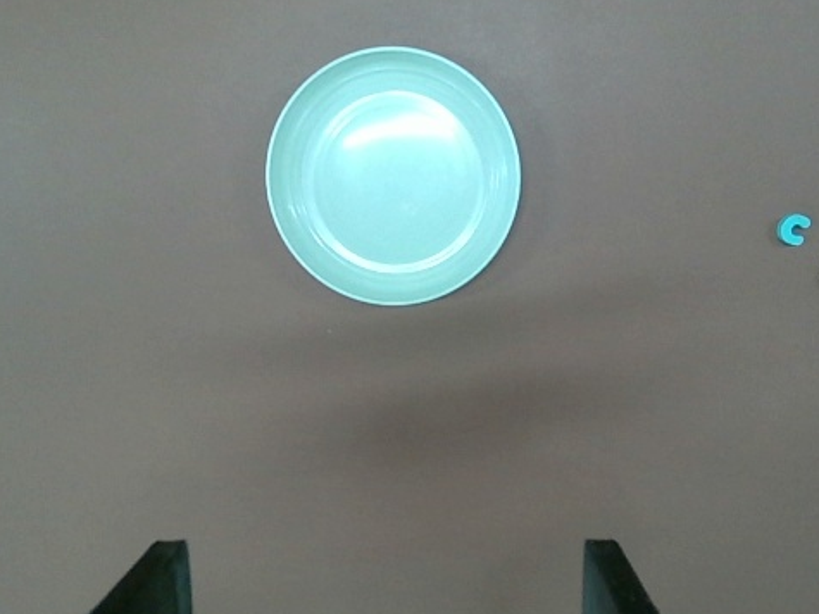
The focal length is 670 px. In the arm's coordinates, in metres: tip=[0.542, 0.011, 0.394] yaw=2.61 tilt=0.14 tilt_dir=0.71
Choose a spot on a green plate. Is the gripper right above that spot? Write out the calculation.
Green plate: at (393, 175)
Going straight down, the gripper lands at: (440, 274)
Gap right in the picture ≈ -0.037 m
Gap up in the picture ≈ 0.079 m
Picture right, in the arm's axes = (cos(yaw), sin(yaw)) = (cos(2.61), sin(2.61)) = (-0.862, 0.507)
Picture up, in the arm's axes = (-sin(yaw), cos(yaw)) = (-0.507, -0.862)
Move = gap right × picture right + gap up × picture up = -0.037 × (-0.862, 0.507) + 0.079 × (-0.507, -0.862) = (-0.008, -0.087) m
Goal = tip + move = (0.542, 0.011) + (-0.008, -0.087) = (0.534, -0.076) m
Distance to move = √((-0.008)² + (-0.087)²) = 0.087 m
Lined up (within 0.02 m)? 0.087 ≥ 0.02, so no
